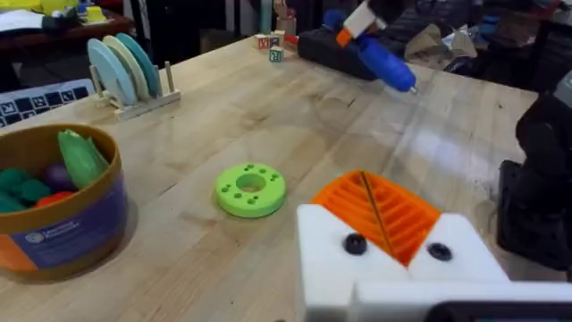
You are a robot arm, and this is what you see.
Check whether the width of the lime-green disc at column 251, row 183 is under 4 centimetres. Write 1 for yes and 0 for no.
0
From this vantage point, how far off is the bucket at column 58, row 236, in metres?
Roughly 0.272 metres from the viewpoint.
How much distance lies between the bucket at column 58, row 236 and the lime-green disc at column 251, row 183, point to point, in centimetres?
About 21.5 centimetres.
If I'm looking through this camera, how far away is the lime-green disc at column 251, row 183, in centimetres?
About 42.5 centimetres from the camera.
